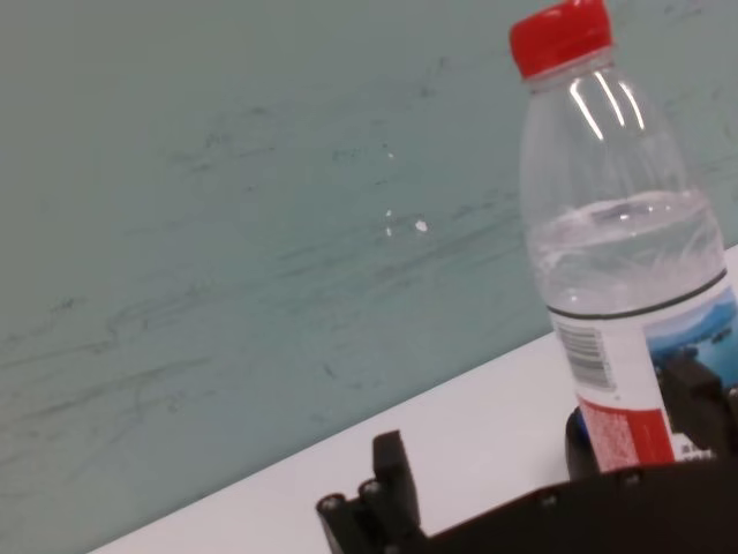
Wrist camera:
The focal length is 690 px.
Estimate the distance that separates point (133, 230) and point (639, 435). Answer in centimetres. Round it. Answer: 34 cm
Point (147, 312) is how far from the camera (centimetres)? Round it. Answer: 47 cm
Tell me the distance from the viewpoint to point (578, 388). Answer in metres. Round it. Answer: 0.26 m
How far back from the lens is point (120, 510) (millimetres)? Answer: 482 mm
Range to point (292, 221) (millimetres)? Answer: 495 mm
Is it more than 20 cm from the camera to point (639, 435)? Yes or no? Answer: Yes
